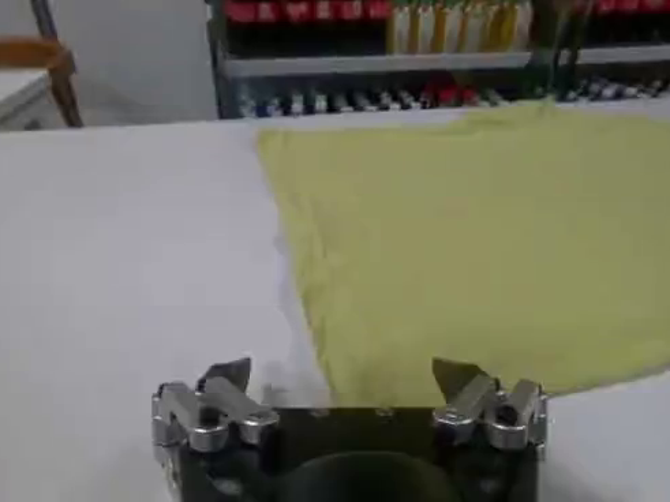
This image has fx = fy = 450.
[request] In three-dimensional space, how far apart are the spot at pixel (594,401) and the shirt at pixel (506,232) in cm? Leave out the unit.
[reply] 16.2
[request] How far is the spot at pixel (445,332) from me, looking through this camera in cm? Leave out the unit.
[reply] 26.6
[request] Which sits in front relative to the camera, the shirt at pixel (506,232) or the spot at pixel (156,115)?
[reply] shirt at pixel (506,232)
